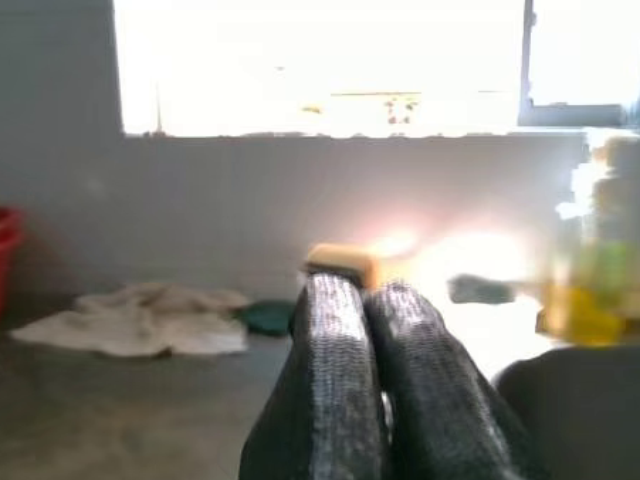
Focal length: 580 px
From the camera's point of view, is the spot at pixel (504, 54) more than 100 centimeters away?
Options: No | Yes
No
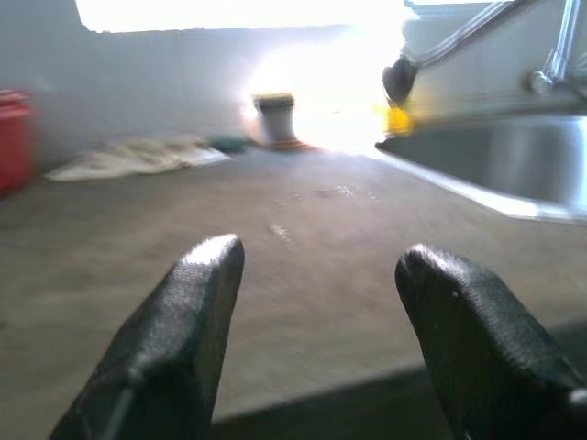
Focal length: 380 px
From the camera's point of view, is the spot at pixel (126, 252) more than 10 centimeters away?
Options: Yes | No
Yes
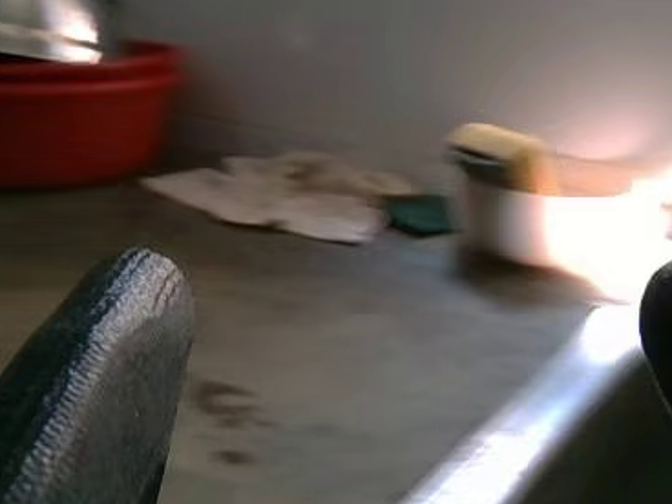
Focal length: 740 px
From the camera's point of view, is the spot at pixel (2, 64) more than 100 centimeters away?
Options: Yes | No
No
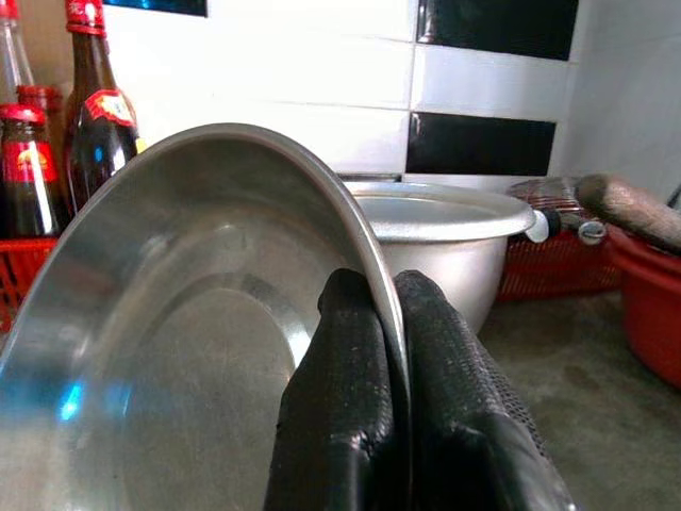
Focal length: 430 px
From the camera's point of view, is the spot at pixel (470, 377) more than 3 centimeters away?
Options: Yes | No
Yes
